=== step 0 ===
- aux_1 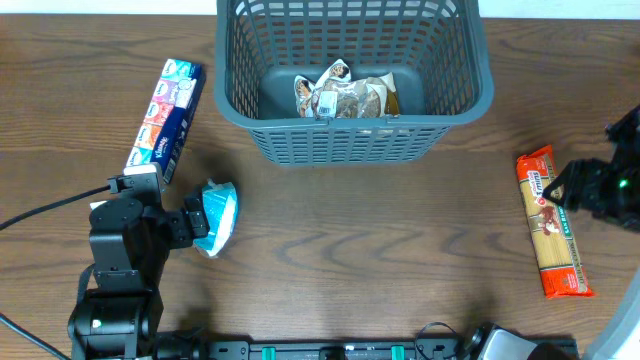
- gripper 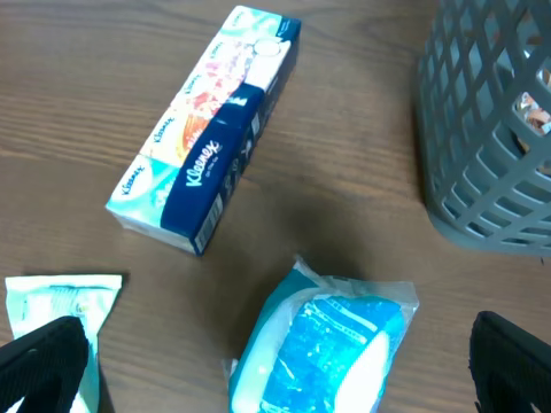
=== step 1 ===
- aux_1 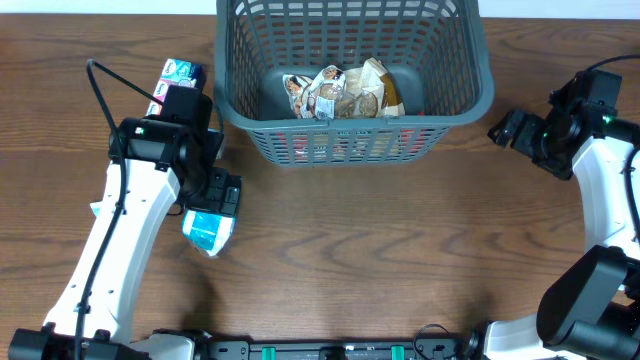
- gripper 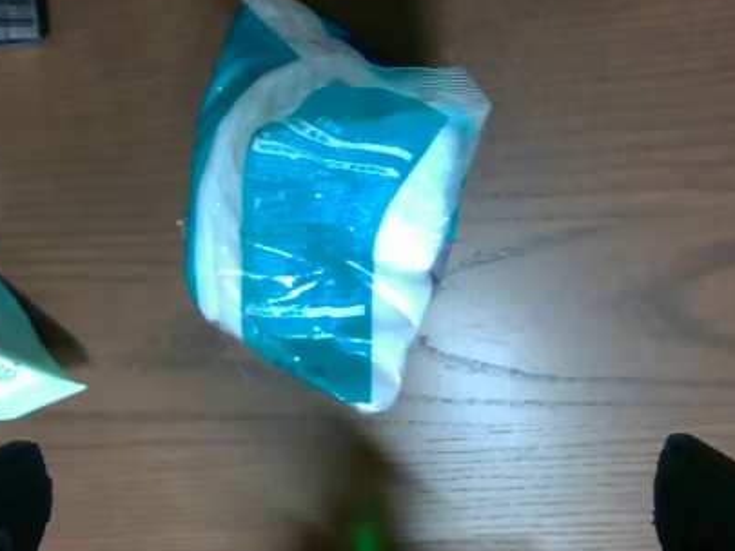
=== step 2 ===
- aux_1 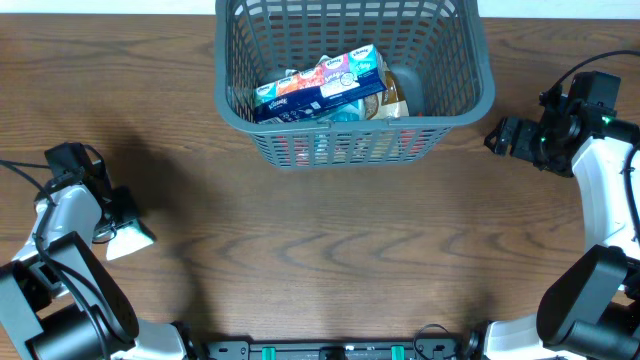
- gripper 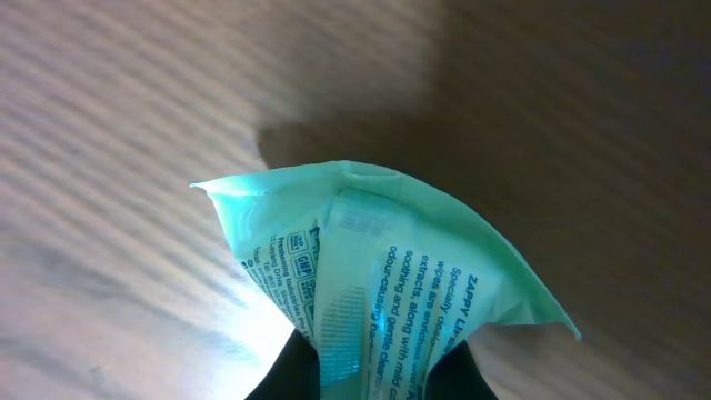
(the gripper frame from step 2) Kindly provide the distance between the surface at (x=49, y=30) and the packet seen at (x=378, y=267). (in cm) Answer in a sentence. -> The distance is about 11.3 centimetres.
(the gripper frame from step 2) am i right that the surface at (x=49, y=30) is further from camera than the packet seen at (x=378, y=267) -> yep
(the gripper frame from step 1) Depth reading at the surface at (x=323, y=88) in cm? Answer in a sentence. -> I'd estimate 16.5 centimetres.
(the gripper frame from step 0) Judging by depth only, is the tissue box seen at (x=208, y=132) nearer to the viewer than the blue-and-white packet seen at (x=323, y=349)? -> nope
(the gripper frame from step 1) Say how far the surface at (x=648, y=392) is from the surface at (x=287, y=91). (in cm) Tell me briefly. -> Around 21.2 centimetres, point to point.
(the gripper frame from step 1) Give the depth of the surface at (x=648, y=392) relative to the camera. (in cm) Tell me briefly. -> Maybe 27.5 centimetres.
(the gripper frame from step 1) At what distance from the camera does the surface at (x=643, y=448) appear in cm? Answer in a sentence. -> I'd say 28.7 centimetres.
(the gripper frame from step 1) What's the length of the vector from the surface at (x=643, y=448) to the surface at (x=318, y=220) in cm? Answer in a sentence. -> The distance is about 19.8 centimetres.
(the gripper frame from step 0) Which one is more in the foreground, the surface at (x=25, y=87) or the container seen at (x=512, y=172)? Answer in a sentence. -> The container seen at (x=512, y=172) is nearer the lens.
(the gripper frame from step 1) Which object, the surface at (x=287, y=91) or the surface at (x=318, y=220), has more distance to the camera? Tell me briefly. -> Farther: the surface at (x=318, y=220)
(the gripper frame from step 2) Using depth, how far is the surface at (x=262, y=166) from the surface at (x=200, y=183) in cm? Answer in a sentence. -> The distance is about 1.8 centimetres.
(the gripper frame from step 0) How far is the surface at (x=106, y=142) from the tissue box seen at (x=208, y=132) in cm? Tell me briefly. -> Just about 12.8 centimetres.
